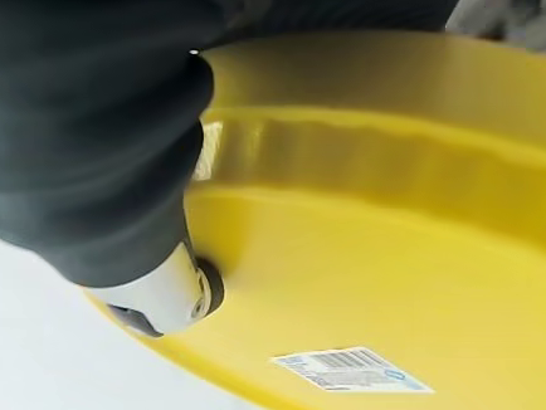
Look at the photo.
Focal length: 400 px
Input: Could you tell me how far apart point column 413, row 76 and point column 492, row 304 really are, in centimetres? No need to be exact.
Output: About 6 centimetres apart.
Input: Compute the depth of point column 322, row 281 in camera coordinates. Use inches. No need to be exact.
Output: The depth is 4 inches.
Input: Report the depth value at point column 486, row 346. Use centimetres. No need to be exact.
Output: Roughly 11 centimetres.
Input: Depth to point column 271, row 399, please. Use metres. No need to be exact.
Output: Estimated at 0.21 metres.
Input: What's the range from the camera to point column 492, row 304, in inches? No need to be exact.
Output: The depth is 4 inches.
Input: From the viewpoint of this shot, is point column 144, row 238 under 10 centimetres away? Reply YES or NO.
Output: YES
